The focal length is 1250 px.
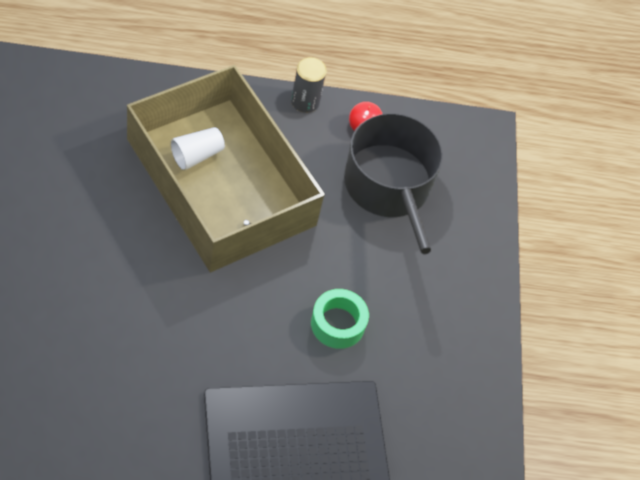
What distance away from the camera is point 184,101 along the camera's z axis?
271.9 centimetres

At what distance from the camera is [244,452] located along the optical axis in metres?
2.361

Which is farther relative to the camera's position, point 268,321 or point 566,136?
point 566,136

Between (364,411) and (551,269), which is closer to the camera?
(364,411)

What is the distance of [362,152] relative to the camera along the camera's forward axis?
2.784 meters

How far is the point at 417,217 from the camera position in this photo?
255.7cm

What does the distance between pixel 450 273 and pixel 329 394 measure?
0.402 meters

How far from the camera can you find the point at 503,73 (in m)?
3.868

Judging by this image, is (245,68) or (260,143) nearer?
(260,143)

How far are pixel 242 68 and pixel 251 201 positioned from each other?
1.151 meters

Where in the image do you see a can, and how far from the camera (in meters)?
(308, 85), 2.740 meters

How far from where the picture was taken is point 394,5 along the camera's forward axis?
395.9 centimetres

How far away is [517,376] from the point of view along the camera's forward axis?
254.1cm

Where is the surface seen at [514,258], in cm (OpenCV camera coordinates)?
(42.1, 4.0, 269.3)

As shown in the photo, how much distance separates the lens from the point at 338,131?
2.812 metres

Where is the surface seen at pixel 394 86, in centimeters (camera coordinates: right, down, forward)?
(22.6, -46.6, 378.2)

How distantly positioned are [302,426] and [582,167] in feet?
5.399

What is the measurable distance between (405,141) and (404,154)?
0.033 metres
